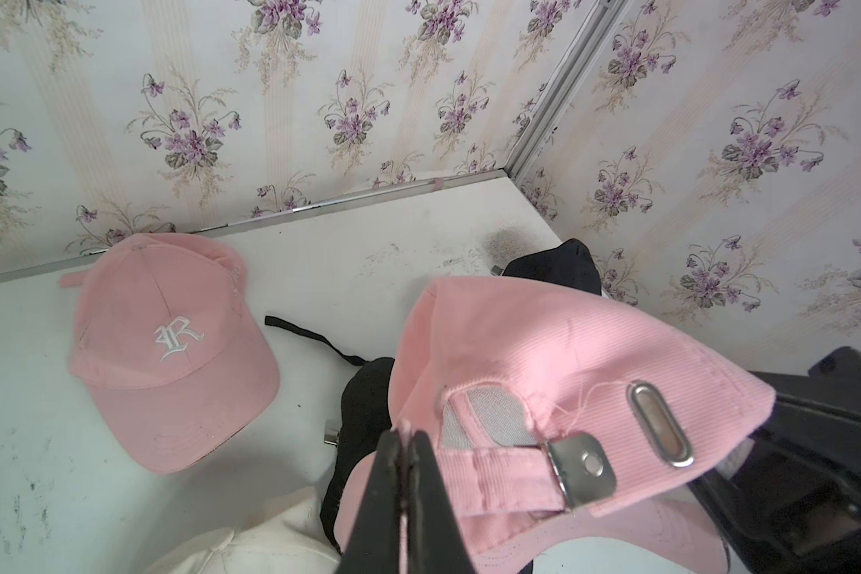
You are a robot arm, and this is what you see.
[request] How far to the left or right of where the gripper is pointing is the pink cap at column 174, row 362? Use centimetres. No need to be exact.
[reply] left: 24
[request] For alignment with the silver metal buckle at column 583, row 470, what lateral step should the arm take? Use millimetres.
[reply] right: 56
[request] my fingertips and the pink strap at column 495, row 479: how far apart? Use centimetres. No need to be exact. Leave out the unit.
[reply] 3
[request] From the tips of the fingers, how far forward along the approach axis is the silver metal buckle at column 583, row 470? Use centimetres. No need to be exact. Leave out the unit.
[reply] 1
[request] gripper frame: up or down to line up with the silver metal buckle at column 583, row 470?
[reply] down
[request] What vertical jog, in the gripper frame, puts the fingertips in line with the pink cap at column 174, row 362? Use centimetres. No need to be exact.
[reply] down: 19
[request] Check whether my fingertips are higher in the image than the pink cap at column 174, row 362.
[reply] no
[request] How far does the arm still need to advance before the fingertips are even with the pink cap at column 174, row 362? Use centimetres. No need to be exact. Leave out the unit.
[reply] 23
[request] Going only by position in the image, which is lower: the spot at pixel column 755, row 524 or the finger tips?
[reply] the spot at pixel column 755, row 524
